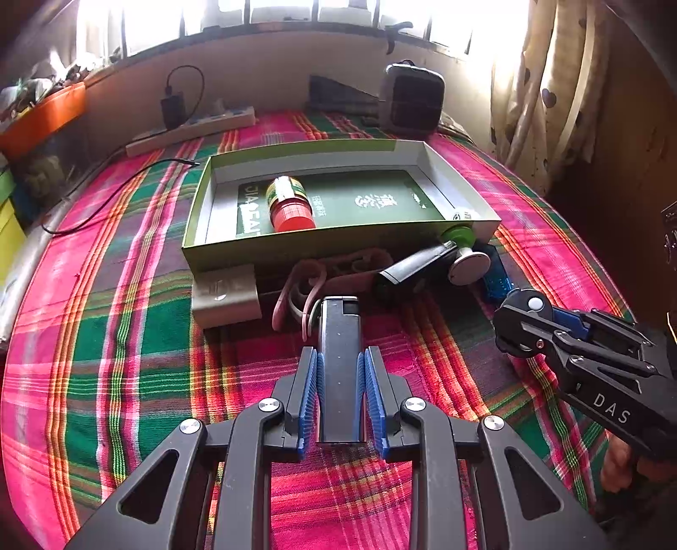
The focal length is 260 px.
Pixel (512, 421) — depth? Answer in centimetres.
It's roughly 11.6 cm from the lens.
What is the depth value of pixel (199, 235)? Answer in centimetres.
Pixel (199, 235) sits about 16.7 cm away.
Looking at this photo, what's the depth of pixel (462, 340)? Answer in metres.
Approximately 0.152 m.
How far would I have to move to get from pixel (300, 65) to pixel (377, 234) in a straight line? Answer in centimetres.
approx 50.1 cm
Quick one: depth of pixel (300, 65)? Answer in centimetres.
About 39.5 cm from the camera.
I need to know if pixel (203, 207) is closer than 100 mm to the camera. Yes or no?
no
